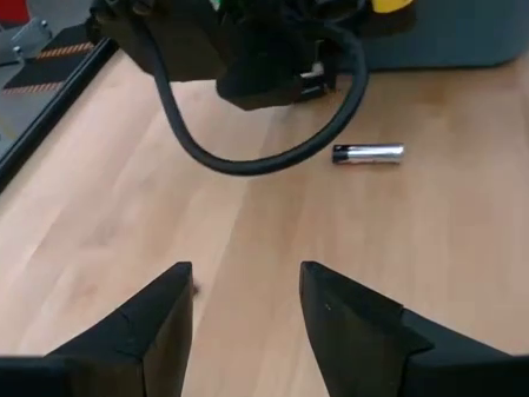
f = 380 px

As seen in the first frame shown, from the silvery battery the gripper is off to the left.
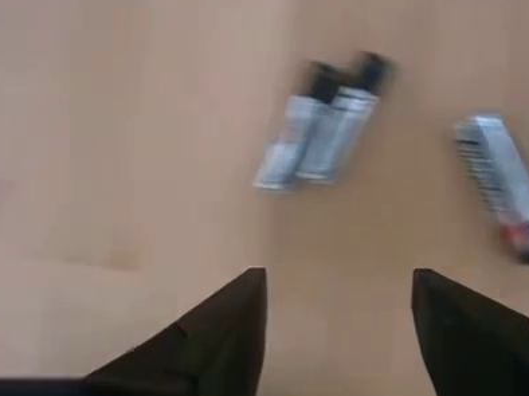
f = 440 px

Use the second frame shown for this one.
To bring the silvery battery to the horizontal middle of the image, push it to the left.
